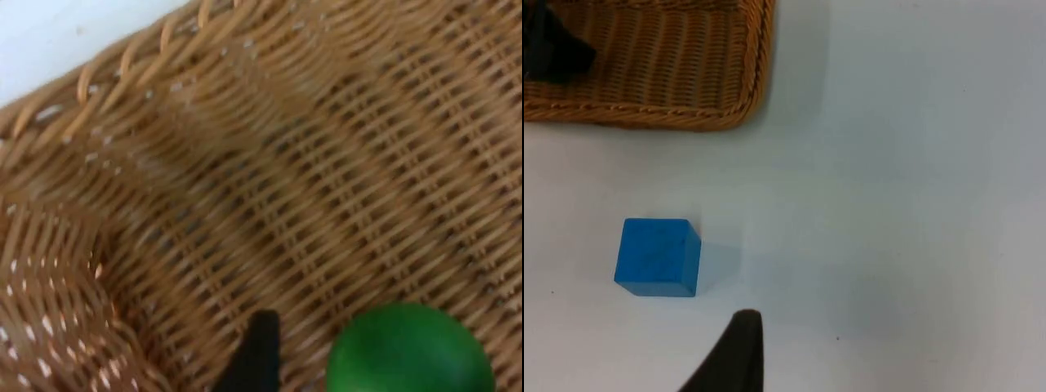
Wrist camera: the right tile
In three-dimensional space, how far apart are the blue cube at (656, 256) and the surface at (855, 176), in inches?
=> 7.2 in
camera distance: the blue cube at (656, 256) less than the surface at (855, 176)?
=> yes
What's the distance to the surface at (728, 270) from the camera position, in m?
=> 0.409 m
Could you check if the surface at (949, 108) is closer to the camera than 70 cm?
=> yes
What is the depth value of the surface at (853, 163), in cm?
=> 44.0 cm
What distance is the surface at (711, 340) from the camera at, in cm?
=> 38.8 cm
